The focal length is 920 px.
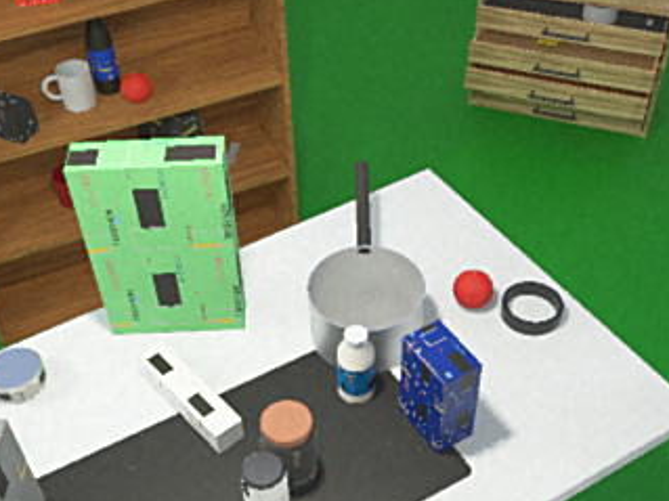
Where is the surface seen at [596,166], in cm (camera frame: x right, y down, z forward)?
(79.3, -25.1, 285.0)

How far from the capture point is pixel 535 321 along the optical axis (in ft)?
4.45

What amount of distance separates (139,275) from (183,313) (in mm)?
96

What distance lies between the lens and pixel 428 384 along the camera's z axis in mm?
1156

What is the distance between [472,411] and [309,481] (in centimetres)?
23.2

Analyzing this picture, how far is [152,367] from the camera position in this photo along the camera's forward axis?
1285 millimetres

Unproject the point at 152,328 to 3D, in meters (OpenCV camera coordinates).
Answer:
(-0.275, 0.117, 1.379)

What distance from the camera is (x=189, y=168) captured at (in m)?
1.18

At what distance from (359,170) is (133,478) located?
1.932ft

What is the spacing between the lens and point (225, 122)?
249.6 cm

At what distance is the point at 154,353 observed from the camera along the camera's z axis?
4.282 ft

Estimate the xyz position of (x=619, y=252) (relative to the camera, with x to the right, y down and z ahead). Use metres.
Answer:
(0.785, 0.008, 2.575)

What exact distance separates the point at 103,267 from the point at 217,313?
0.18 metres

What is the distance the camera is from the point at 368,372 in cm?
124.5

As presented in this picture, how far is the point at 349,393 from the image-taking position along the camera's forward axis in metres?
1.27

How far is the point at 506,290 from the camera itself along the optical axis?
1405mm
